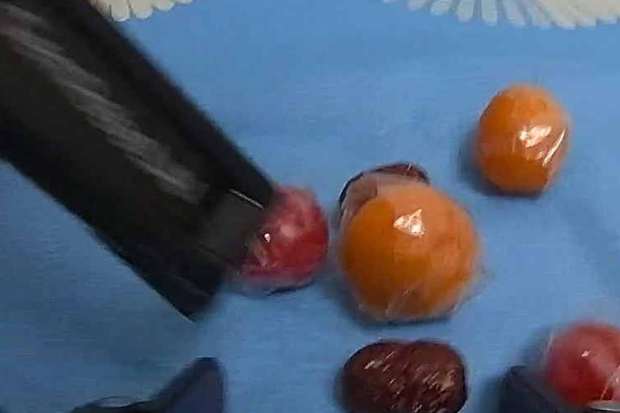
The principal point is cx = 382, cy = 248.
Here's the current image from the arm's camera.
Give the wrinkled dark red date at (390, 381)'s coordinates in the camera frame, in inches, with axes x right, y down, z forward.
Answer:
0.2, 1.5, 5.8
